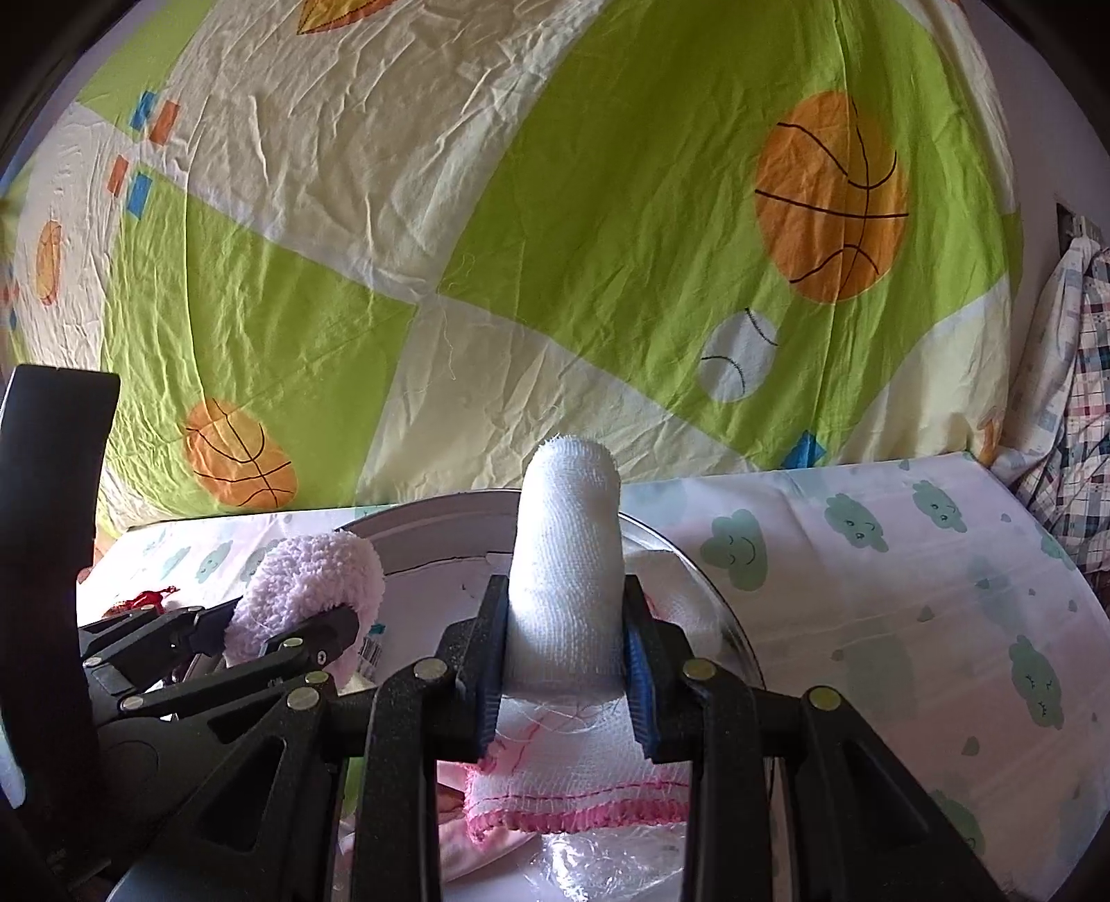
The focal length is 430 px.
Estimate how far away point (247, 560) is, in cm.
33.2
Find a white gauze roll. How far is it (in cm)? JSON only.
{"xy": [564, 563], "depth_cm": 10.3}
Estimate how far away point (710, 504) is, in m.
0.30
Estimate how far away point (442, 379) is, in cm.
30.5
